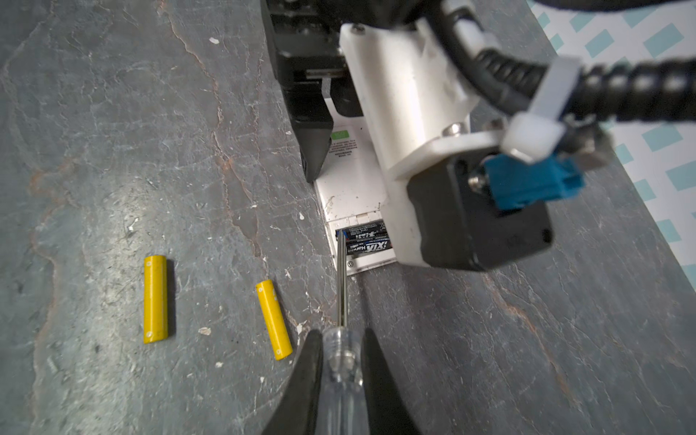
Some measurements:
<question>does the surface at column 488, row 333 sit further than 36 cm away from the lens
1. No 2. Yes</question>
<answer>1</answer>
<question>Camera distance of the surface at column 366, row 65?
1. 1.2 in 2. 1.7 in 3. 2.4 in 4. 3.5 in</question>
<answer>4</answer>
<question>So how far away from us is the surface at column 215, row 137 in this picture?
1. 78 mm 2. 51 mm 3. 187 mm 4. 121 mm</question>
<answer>3</answer>
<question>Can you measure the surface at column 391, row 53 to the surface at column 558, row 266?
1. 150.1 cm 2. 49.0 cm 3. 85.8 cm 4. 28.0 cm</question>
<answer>4</answer>
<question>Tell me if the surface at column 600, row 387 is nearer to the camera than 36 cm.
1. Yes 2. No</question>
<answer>1</answer>
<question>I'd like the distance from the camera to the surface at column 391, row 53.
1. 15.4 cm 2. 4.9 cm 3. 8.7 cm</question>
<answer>3</answer>
